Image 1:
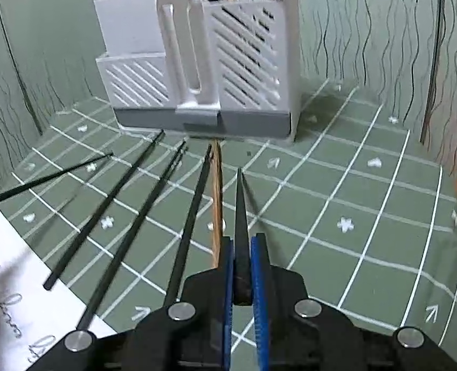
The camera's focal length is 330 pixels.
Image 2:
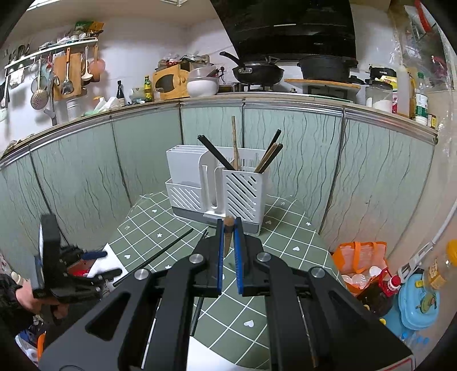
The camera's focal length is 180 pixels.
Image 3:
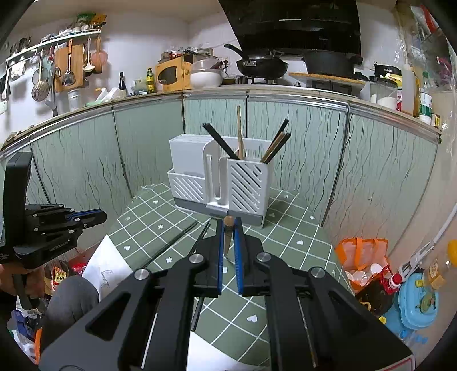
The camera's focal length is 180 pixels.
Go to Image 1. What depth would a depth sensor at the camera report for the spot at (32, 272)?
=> The spot at (32, 272) appears at a camera distance of 265mm.
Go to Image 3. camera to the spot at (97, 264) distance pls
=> Relative to the camera, the spot at (97, 264) sits at a depth of 272mm.
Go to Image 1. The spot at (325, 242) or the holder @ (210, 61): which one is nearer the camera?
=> Between the holder @ (210, 61) and the spot at (325, 242), the nearer to the camera turns out to be the spot at (325, 242).
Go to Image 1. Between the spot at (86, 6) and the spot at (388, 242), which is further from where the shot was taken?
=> Of the two, the spot at (388, 242) and the spot at (86, 6), the farther is the spot at (86, 6).
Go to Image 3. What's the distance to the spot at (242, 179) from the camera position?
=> Relative to the camera, the spot at (242, 179) sits at a depth of 342mm.
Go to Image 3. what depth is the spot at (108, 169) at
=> The spot at (108, 169) appears at a camera distance of 728mm.
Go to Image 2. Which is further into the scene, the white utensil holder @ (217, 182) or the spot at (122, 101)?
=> Between the white utensil holder @ (217, 182) and the spot at (122, 101), the object deeper in the scene is the spot at (122, 101).
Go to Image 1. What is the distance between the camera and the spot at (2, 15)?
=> The spot at (2, 15) is at a depth of 611mm.
